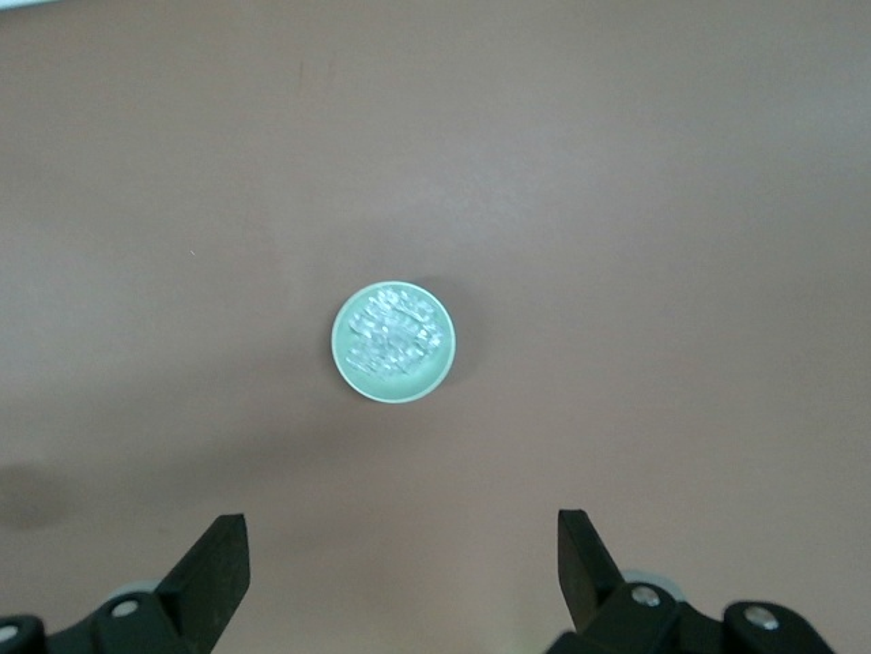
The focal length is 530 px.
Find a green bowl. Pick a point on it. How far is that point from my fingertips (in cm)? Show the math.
Where the fingertips would meet: pixel (403, 521), depth ≈ 16.4 cm
Green bowl: pixel (406, 387), depth ≈ 60.3 cm
Ahead = object depth - fingertip depth = 60.3 - 16.4 = 43.9 cm
Right of the fingertips ≈ -2.6 cm
Down from the fingertips ≈ 0.7 cm
Straight-line distance = sqrt(ahead^2 + right^2 + down^2) = sqrt(43.9^2 + (-2.6)^2 + 0.7^2) = 44.0 cm
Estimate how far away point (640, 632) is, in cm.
9.4
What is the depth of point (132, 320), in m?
0.611
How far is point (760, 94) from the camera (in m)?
0.622
